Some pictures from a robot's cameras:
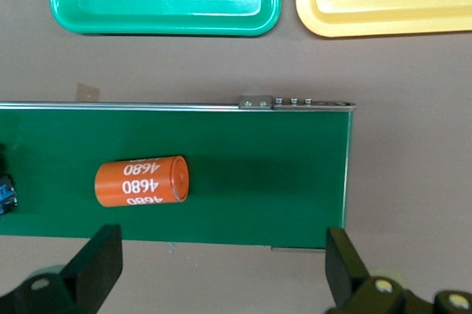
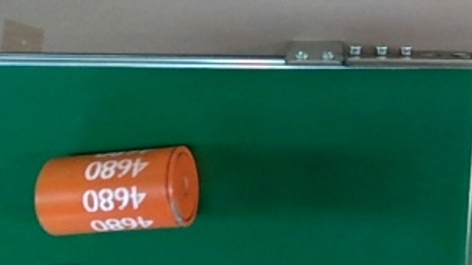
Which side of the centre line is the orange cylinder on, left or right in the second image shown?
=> Left
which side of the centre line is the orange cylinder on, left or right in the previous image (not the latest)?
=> Left
